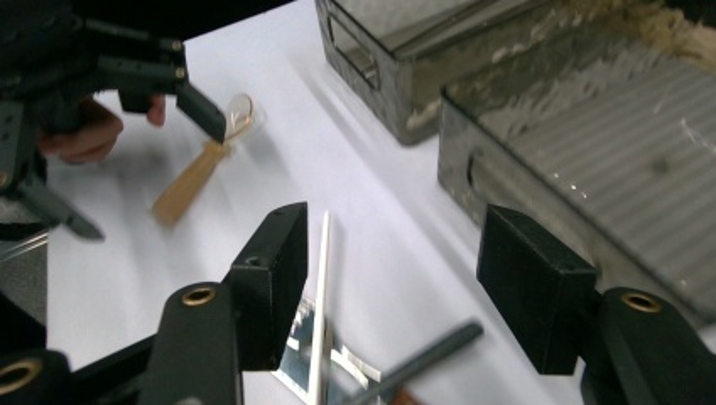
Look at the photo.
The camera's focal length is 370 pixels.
The estimated distance from the surface at (x=554, y=269) to the white stick seen at (x=321, y=304) is 16.0 centimeters.
Of the surface at (x=711, y=183) and the surface at (x=468, y=137), the camera is closer to the surface at (x=468, y=137).
The white stick seen at (x=321, y=304) has a depth from the camera of 21.2 centimeters.
Looking through the camera, the surface at (x=554, y=269) is about 7.1 centimeters away.
The z-distance from the camera to the surface at (x=58, y=83) is 20.6 centimeters.
By my estimate, the surface at (x=368, y=299) is 21.3 centimeters from the camera.
The surface at (x=147, y=157) appears at a camera distance of 31.3 centimeters.
Straight-line distance, the surface at (x=711, y=183) to the surface at (x=147, y=157): 41.2 centimeters.
